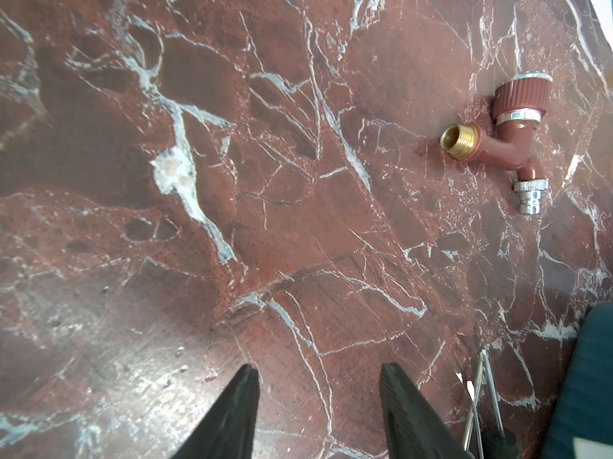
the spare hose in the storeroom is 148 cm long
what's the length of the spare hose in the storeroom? 148 cm
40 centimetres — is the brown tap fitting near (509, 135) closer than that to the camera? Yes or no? Yes.
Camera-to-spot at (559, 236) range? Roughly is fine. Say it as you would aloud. Twenty-five centimetres.
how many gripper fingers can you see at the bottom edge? There are two gripper fingers visible.
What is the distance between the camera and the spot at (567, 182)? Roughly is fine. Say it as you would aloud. Twenty-six centimetres.
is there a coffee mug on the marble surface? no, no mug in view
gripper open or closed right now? open
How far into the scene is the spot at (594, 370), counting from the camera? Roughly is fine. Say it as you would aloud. Twenty-three centimetres.
